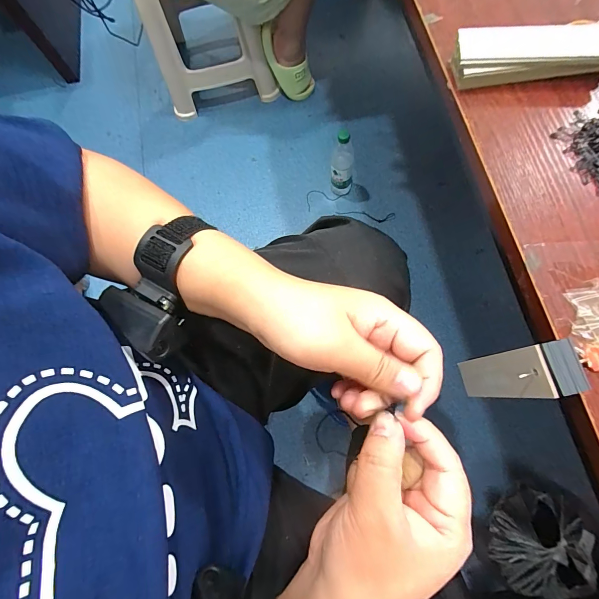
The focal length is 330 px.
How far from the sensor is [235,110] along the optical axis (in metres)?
1.214

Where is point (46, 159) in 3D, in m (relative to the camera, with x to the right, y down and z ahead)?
(-0.166, -0.092, 0.218)

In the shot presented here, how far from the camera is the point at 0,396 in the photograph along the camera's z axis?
5.46 inches

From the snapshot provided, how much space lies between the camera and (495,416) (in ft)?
2.918

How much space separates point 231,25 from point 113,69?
47.8 cm

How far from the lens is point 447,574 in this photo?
164mm

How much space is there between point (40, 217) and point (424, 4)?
14.43 inches

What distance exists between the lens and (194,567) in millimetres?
220

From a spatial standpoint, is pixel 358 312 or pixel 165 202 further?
pixel 165 202

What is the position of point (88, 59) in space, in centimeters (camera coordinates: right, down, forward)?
(-79.2, -89.9, 124.3)

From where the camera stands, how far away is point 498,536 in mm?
717

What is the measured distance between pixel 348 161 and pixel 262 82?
0.488m

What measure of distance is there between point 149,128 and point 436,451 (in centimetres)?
146.0

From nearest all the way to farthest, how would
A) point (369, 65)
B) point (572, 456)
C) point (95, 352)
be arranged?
point (95, 352) < point (572, 456) < point (369, 65)

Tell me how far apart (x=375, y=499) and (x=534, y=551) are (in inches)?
32.00

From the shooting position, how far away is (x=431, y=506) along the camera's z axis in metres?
0.170

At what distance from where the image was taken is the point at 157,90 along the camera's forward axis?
4.155ft

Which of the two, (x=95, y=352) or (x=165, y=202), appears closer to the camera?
(x=95, y=352)

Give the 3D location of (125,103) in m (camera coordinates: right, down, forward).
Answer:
(-0.729, -0.823, 1.390)

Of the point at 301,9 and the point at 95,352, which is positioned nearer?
the point at 95,352

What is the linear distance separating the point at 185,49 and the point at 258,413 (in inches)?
60.53

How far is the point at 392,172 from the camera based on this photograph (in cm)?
110.4

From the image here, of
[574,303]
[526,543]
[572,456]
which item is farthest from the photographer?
[572,456]
